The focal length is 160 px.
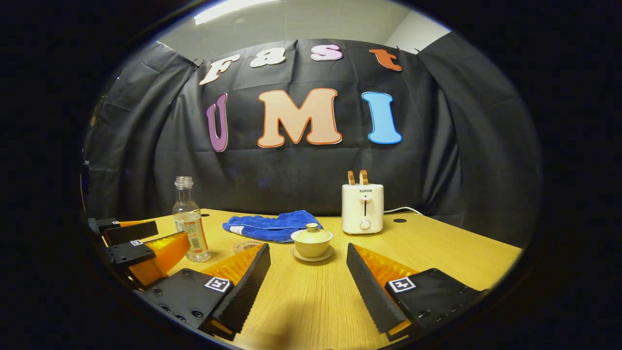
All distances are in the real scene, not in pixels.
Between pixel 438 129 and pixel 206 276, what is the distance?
0.954 m

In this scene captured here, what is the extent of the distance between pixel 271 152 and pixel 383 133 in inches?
20.59

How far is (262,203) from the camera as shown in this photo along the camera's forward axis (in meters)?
0.732

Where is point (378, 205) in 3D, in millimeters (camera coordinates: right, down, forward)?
(198, 89, 427)

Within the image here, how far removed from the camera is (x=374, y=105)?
2.072 feet

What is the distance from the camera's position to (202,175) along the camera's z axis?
0.729m

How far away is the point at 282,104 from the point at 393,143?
1.832 feet

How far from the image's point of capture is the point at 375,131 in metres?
0.638

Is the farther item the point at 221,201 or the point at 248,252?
the point at 221,201

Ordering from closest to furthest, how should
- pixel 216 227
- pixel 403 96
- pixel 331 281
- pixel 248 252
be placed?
pixel 248 252
pixel 331 281
pixel 216 227
pixel 403 96

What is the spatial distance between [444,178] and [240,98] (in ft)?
3.801

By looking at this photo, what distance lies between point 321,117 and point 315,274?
2.163ft

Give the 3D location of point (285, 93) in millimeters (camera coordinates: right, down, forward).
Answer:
(-132, -476, 645)

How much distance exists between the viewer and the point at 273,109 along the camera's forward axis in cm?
64.9

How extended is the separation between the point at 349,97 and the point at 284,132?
1.208 ft

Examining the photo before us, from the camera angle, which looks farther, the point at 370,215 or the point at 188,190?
the point at 370,215

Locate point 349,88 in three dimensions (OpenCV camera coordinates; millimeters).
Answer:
(185, -512, 636)

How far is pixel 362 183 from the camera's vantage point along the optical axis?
54.7 cm

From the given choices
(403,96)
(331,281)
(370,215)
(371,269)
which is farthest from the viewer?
(403,96)

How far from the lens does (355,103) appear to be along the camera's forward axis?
63.9 cm

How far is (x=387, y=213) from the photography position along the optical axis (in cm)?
68.2

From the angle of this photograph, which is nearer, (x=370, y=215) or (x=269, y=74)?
(x=370, y=215)

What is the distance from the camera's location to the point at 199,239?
0.233 meters
